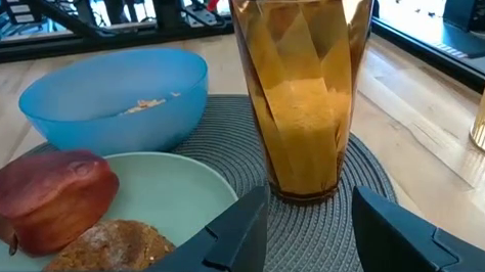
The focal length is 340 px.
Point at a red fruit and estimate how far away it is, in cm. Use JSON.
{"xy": [47, 195], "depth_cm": 20.5}
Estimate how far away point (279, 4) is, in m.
0.167
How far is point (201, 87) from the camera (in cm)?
31.8
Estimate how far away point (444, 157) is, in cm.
31.4
